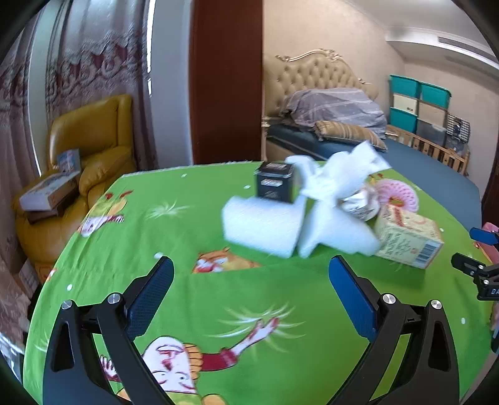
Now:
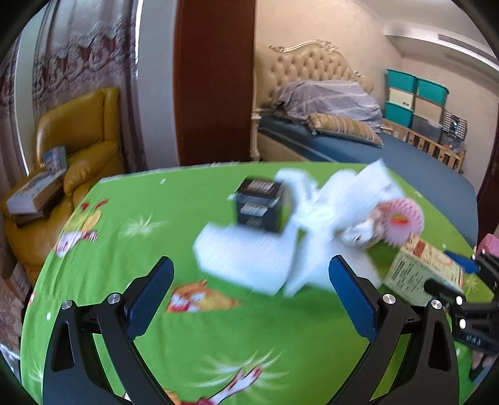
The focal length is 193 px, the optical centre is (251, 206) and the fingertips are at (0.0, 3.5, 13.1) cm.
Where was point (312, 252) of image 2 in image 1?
[319, 215]
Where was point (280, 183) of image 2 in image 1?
[291, 164]
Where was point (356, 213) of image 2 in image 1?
[351, 183]
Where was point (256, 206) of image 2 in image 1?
[273, 179]
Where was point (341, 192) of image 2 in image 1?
[339, 167]
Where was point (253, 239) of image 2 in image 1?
[270, 207]
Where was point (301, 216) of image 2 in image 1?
[308, 188]
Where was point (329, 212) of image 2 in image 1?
[330, 184]
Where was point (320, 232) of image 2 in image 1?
[325, 200]
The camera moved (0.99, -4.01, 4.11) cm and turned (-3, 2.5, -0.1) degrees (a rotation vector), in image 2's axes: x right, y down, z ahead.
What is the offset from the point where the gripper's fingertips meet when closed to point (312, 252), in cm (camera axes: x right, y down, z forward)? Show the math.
In image 1: (319, 215)
Lens distortion: small
With the camera's turn undone = (319, 215) rotated by (3, -2.5, 0.1) degrees = (310, 205)
Parallax in y = 205 - 252 = -47 px
Pixels from centre = 205 - 206 = -1 px
Depth = (focal length * move down - pixels from centre * move ahead) / parallax = (193 * (-4.01) - (-1) * 4.11) / (-47) = (-773.93 - (-4.11)) / (-47) = -769.82 / (-47) = 16.4 cm
Right of the camera ~ 5.5 cm
Down from the camera ~ 4.2 cm
Offset = (right, down, depth) - fingertips = (5.5, 4.2, 16.4) - (0.0, 3.5, 13.1) = (5.5, 0.7, 3.3) cm
Between the fingers? no
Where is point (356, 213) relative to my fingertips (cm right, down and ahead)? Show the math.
In image 1: (351, 183)
Lens distortion: too large to triangulate
Depth ~ 15.4 cm
Right of the camera ~ 9.4 cm
Down from the camera ~ 0.7 cm
Offset = (right, down, depth) - fingertips = (9.4, 0.7, 15.4) - (0.0, 3.5, 13.1) = (9.4, -2.8, 2.3) cm
Between the fingers? no
